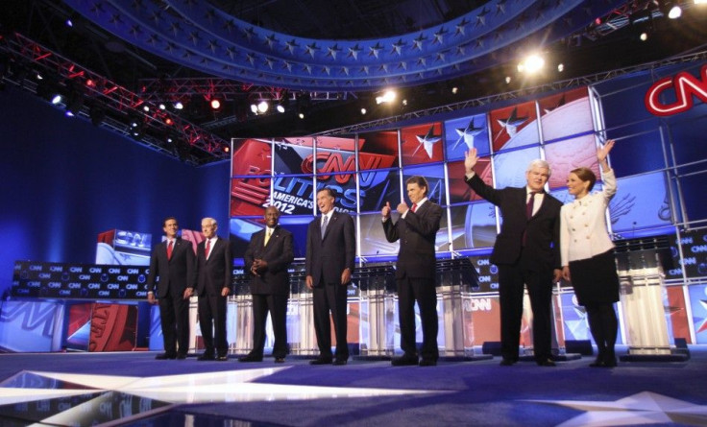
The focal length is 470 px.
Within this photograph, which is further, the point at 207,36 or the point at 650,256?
the point at 207,36

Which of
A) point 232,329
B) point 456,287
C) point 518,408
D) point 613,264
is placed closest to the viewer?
point 518,408

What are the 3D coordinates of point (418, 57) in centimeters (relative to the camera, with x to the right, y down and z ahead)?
(128, -309, 932)

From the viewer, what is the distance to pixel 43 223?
11586 mm

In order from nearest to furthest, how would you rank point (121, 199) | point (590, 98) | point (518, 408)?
1. point (518, 408)
2. point (590, 98)
3. point (121, 199)

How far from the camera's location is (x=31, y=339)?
10453 mm

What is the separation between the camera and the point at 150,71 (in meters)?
11.7

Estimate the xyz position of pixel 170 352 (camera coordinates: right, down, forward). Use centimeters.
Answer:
(-205, 156, 530)

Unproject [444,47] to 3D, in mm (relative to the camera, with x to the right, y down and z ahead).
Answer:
(1729, -3165, 9008)

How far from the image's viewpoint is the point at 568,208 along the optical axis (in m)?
3.48

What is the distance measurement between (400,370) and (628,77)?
9.85 m

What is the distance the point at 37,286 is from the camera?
10477 millimetres

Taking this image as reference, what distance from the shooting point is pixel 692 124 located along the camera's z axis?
376 inches

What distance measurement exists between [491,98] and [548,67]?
1585 millimetres

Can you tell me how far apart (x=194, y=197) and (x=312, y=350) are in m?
11.0

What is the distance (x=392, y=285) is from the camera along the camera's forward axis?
5.05m

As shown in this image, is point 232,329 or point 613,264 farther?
point 232,329

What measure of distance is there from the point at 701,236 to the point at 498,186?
3817 mm

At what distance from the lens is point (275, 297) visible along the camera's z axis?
4586mm

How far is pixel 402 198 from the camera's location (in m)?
11.3

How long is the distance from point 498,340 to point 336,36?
7.70 m

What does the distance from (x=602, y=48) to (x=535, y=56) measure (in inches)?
65.2

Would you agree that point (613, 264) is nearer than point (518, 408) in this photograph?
No
